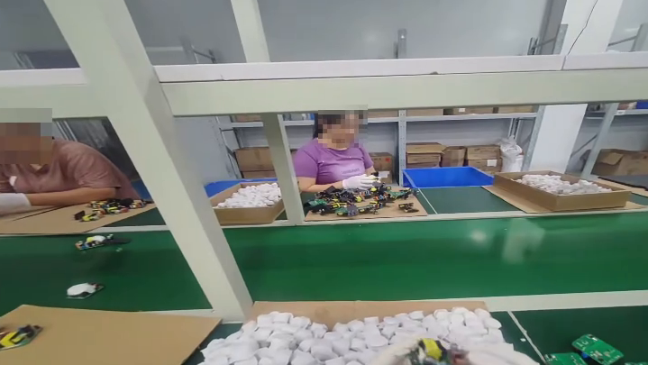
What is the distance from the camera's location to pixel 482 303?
38.2 centimetres

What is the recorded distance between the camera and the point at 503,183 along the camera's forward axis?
100.8 centimetres

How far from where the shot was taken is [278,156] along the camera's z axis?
0.778 m

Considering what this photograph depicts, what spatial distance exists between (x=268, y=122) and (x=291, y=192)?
0.769 ft

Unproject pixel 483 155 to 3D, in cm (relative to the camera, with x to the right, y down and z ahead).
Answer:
(195.6, -45.6, 329.1)

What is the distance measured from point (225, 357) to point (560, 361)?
1.274ft

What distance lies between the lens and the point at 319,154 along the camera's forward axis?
4.503 feet

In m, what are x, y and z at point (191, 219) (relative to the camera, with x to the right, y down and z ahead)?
(-0.153, 0.061, 0.364)

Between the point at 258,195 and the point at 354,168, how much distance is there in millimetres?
515

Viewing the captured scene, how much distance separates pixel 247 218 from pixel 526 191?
36.56 inches

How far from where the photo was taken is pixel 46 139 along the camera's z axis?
1364 millimetres

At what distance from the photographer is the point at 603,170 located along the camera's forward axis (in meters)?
3.018

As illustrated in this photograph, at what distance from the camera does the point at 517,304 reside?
357 millimetres

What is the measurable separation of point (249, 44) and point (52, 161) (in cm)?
121.8

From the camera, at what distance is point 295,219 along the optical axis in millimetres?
852

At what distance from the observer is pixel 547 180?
102.2 centimetres

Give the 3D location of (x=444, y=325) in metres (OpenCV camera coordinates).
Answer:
(0.158, 0.253, 0.318)
